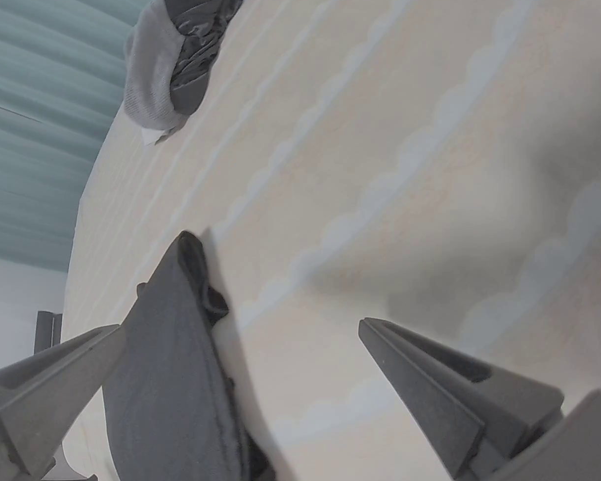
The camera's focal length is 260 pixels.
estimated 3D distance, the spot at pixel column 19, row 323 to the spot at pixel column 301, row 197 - 314.3cm.
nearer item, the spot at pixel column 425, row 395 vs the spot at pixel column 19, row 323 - The spot at pixel column 425, row 395.
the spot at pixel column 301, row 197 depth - 16.1cm.
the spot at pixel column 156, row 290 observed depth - 20.6cm.
